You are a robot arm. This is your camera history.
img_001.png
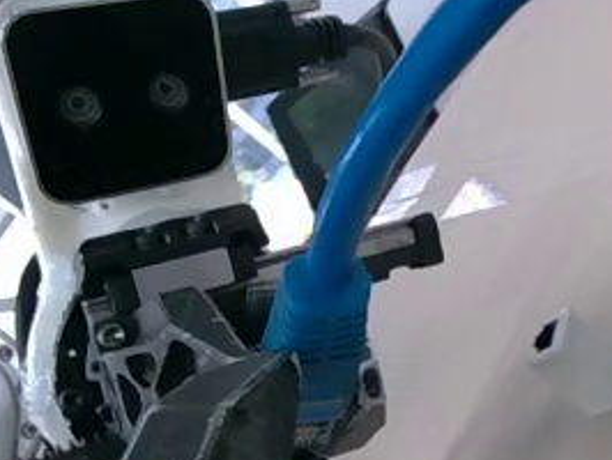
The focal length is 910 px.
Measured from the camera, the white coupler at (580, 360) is 283 mm away.
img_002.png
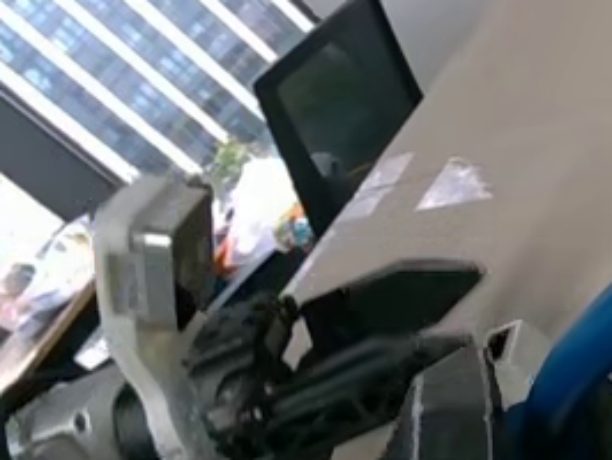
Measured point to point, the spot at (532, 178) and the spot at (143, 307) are 226 mm apart.
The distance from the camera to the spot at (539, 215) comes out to 418 mm.
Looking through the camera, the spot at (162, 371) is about 323 mm away.
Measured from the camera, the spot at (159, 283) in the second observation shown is 315 mm away.
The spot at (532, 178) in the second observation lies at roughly 458 mm from the camera.
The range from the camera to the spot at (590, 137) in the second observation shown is 432 mm.
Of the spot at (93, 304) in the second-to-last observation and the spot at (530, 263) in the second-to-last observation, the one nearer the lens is the spot at (93, 304) in the second-to-last observation.
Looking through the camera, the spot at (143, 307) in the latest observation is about 318 mm away.
